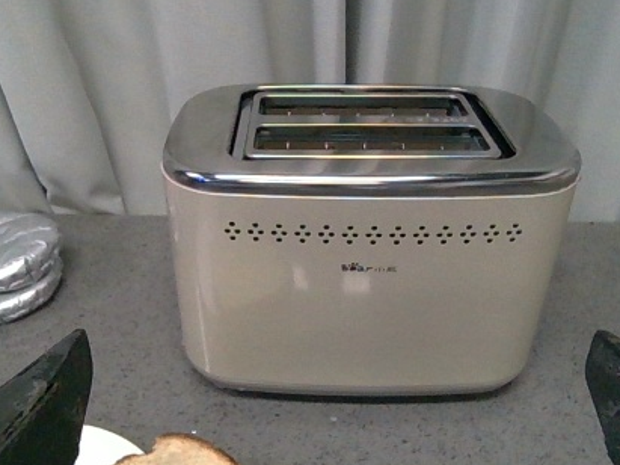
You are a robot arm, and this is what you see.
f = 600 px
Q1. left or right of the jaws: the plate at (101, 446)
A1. left

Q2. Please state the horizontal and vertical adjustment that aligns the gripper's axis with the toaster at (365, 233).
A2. 0.040 m right / 0.110 m down

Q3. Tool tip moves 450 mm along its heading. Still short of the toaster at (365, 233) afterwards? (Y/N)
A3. N

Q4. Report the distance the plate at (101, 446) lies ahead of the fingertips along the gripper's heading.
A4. 0.171 m

